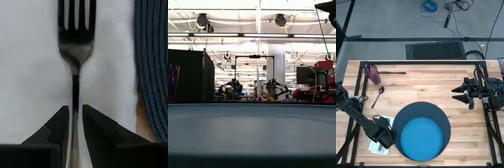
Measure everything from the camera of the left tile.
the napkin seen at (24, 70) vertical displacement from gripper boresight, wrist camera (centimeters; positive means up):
+2.5
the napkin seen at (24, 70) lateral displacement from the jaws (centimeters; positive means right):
-4.1
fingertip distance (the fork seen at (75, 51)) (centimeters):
4.6
